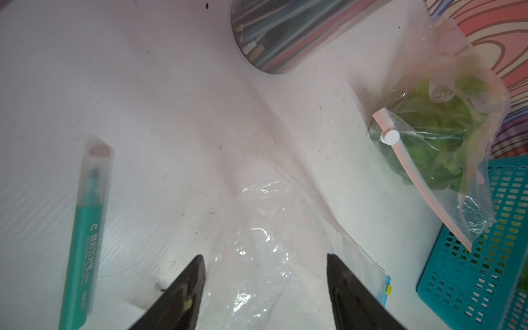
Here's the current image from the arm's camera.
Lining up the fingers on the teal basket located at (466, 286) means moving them 12.5 inches to the right and 8.1 inches down.
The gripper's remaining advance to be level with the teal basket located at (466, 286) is 4.4 inches.
